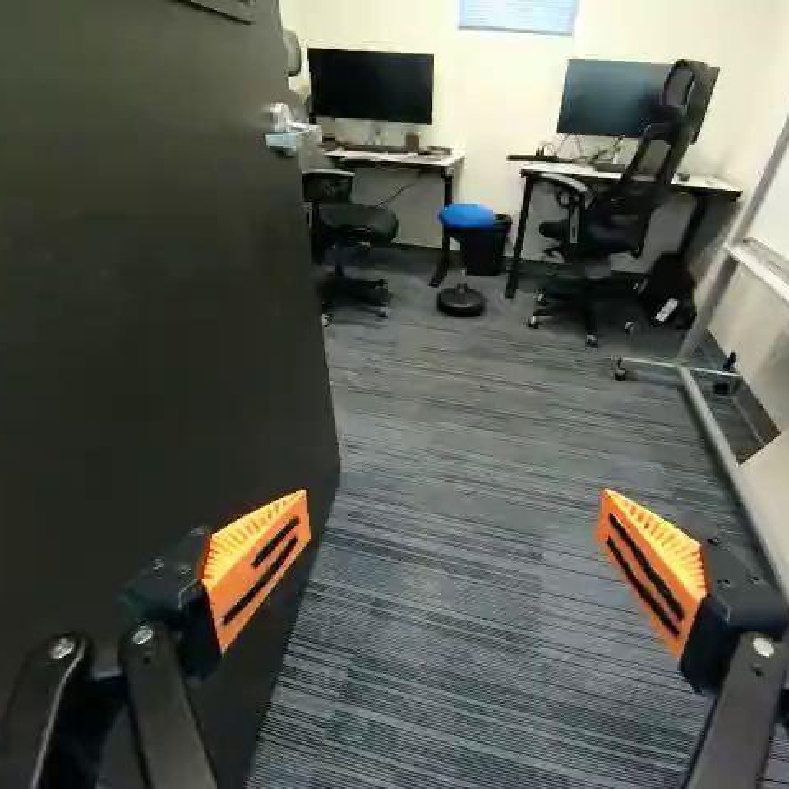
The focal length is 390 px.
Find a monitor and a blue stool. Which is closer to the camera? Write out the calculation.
Monitor: at (370, 86), depth ≈ 248.8 cm
Blue stool: at (462, 221), depth ≈ 210.3 cm
Comparison: 210.3 < 248.8
Closer to the camera: blue stool
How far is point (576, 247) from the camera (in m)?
2.08
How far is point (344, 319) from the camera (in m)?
2.34
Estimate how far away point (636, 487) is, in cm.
142.4
